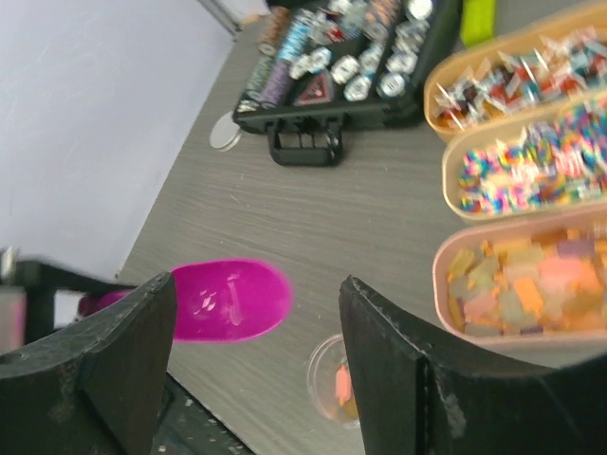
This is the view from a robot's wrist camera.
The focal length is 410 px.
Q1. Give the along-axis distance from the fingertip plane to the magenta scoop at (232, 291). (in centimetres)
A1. approximately 6.8 centimetres

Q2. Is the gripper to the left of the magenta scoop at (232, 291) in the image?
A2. no

